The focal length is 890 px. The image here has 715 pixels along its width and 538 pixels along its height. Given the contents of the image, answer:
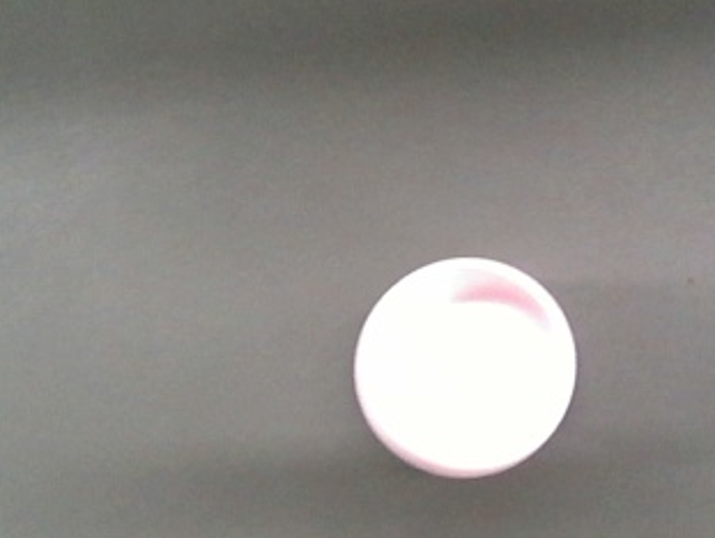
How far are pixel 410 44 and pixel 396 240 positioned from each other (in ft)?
0.287

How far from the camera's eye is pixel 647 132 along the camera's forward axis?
37.1 centimetres

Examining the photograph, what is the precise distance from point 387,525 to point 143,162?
20.4 centimetres

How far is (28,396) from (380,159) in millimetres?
208

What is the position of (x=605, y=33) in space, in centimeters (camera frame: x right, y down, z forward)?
(10.7, -10.2, 37.6)

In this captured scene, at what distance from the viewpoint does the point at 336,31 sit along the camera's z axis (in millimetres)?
409

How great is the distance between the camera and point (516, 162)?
1.268 ft

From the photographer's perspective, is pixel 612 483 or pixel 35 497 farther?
pixel 35 497

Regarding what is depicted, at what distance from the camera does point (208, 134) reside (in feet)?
1.396

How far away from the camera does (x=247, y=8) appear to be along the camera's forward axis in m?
0.420

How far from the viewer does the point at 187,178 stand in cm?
42.8

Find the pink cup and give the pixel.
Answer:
(465, 369)

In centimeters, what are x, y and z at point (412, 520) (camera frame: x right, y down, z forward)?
(2.5, 11.4, 40.0)

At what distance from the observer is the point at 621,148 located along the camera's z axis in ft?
1.228

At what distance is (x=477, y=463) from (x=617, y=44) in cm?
19.1

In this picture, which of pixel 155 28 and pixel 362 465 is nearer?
pixel 362 465

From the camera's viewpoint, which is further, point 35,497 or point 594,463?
point 35,497

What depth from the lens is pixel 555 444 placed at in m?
0.382
